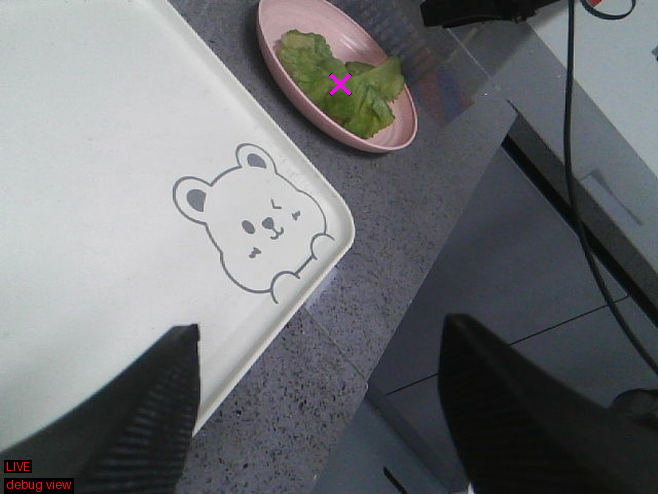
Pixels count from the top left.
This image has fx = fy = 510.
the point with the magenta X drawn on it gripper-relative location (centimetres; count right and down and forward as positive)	[2.8, -2.0, 39.4]
